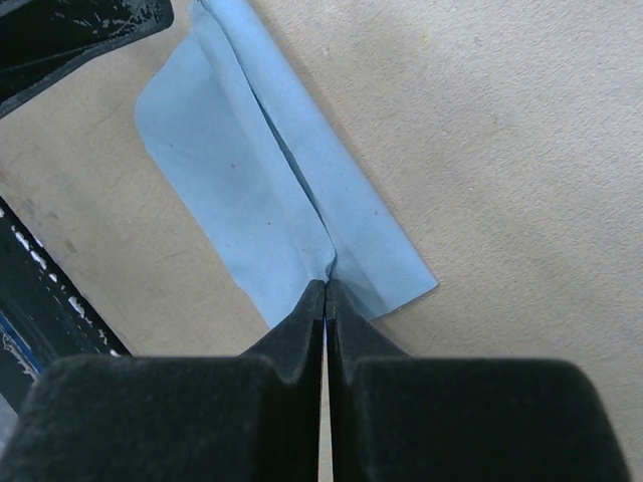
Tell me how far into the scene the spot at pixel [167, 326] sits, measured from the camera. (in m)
0.201 metres.
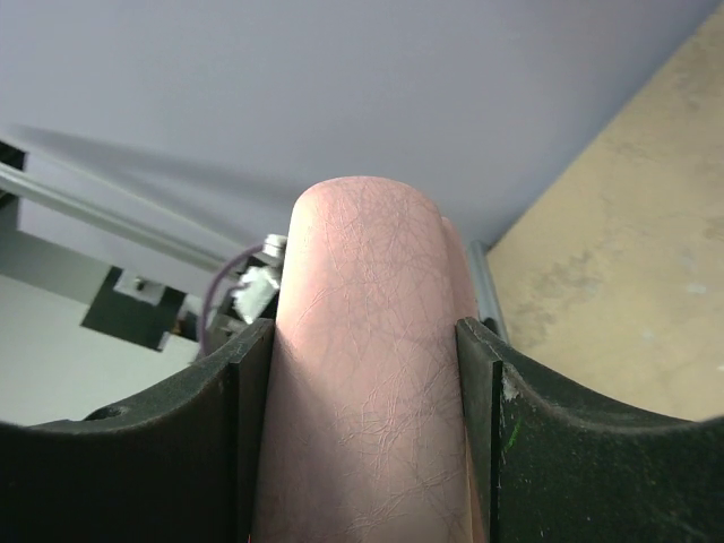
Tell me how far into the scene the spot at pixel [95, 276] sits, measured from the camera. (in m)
3.081 metres.
